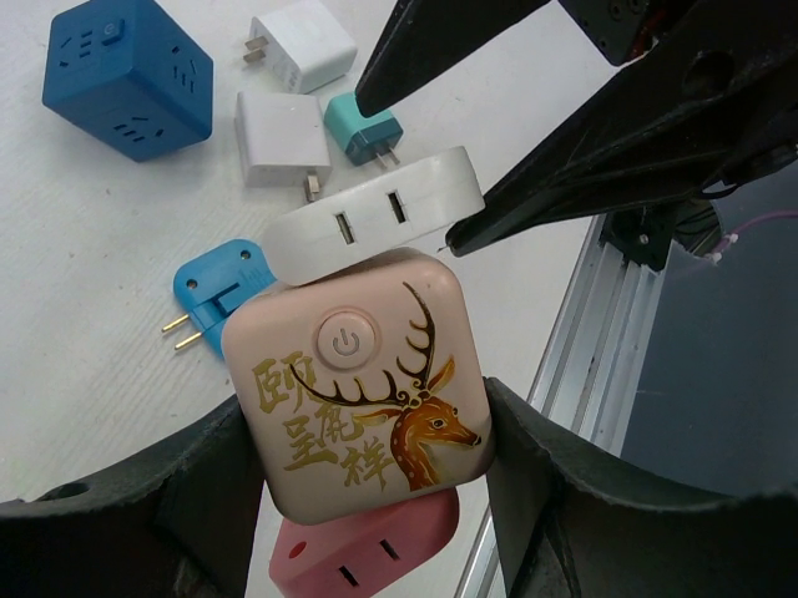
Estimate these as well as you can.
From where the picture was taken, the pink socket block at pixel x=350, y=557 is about 119 millimetres away.
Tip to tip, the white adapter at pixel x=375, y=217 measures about 53 millimetres.
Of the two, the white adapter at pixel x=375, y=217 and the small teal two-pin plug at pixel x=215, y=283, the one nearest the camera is the white adapter.
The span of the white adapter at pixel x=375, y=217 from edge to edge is 16 millimetres.
